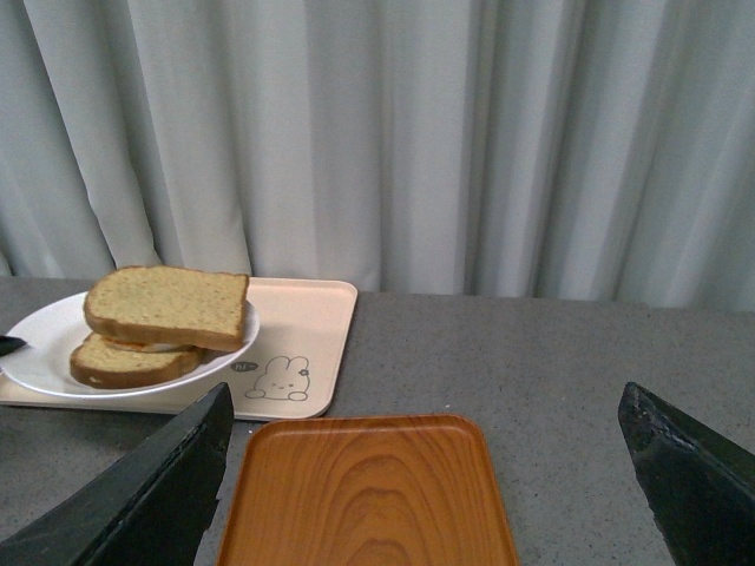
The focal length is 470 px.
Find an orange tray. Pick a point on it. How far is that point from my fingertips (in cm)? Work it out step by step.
Where the fingertips would meet: at (415, 394), depth ≈ 10.0 cm
Orange tray: at (381, 489), depth ≈ 40.1 cm
Ahead = object depth - fingertip depth = 40.1 - 10.0 = 30.1 cm
Right of the fingertips ≈ -0.5 cm
Down from the fingertips ≈ 15.0 cm
Straight-line distance = sqrt(ahead^2 + right^2 + down^2) = sqrt(30.1^2 + (-0.5)^2 + 15.0^2) = 33.6 cm
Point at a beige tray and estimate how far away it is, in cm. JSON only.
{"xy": [304, 315], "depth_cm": 63.5}
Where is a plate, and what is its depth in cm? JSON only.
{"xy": [56, 329], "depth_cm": 47.9}
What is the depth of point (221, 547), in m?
0.35
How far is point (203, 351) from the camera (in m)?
0.46
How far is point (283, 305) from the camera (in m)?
0.66
